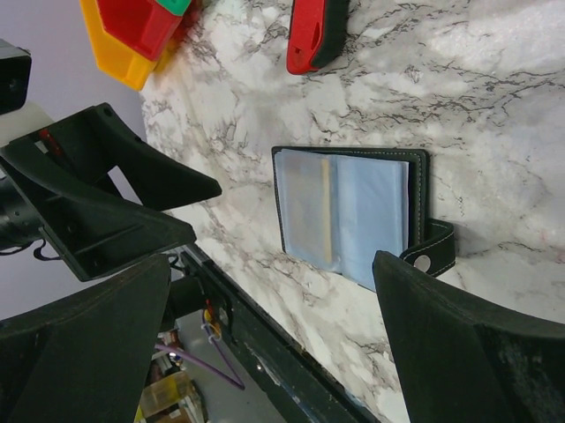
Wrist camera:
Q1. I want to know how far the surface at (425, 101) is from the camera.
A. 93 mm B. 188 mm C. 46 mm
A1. B.

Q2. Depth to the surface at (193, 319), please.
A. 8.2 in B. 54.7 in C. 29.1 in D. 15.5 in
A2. C.

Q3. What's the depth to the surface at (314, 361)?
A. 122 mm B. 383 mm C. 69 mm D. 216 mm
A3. B.

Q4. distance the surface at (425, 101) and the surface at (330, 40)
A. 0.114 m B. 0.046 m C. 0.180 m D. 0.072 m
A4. D.

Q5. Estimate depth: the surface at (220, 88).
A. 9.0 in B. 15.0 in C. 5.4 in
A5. B.

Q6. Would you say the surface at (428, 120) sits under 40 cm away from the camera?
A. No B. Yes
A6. B.

